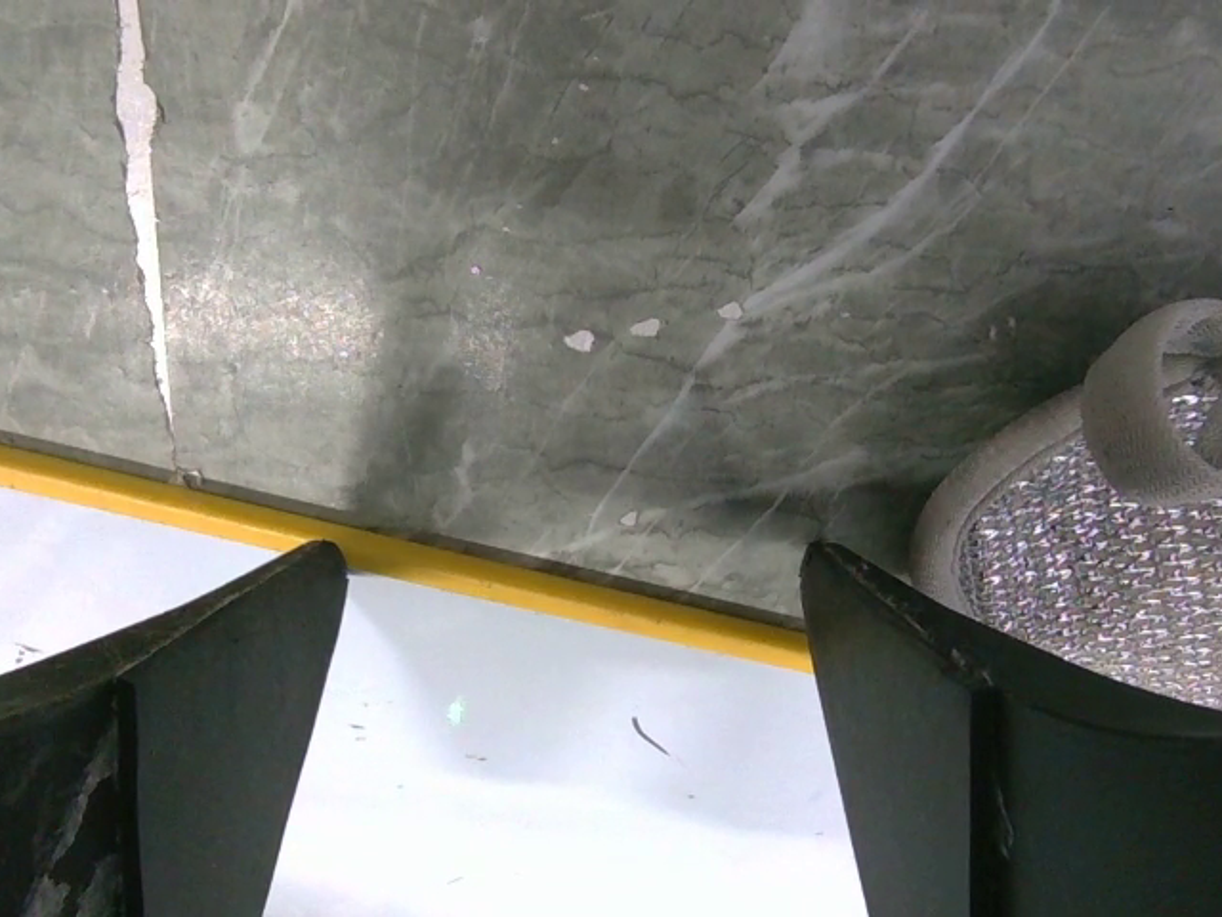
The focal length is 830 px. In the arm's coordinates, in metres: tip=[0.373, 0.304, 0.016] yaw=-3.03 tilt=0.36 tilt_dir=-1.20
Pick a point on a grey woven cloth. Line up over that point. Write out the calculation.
Grey woven cloth: pixel (1161, 530)
Where the gripper would land: (578, 544)
Error right in the image: about 0.096 m
Error up in the image: about 0.014 m
Image right, in the arm's axes = (cos(yaw), sin(yaw)) = (cos(-3.03), sin(-3.03)) = (-0.994, -0.111)
Image up, in the arm's axes = (-sin(yaw), cos(yaw)) = (0.111, -0.994)
Move = error right * image right + error up * image up = 0.096 * (-0.994, -0.111) + 0.014 * (0.111, -0.994) = (-0.094, -0.025) m
Target = tip + move = (0.373, 0.304) + (-0.094, -0.025) = (0.279, 0.279) m
Length of the move = sqrt((-0.094)^2 + (-0.025)^2) = 0.097 m
Already lined up (within 0.02 m)? 0.097 >= 0.02, so no
